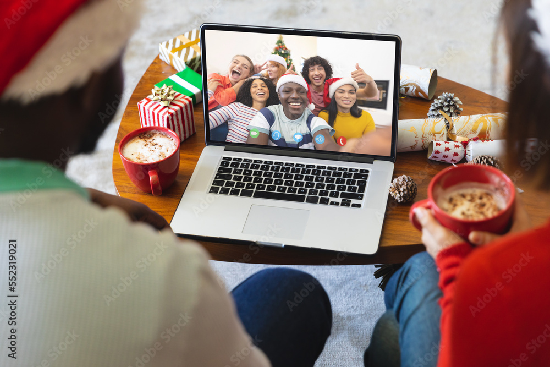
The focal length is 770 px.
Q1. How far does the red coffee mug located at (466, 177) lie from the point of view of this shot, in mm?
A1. Maybe 1109mm.

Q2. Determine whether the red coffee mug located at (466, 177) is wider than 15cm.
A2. no

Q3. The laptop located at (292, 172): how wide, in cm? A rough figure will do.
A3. About 36cm, judging by the image.

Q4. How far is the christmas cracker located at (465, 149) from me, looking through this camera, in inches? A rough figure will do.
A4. 55in.

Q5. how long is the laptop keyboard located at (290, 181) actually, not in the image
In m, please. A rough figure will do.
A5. Around 0.27m long.

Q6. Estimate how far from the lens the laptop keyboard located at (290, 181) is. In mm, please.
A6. About 1398mm.

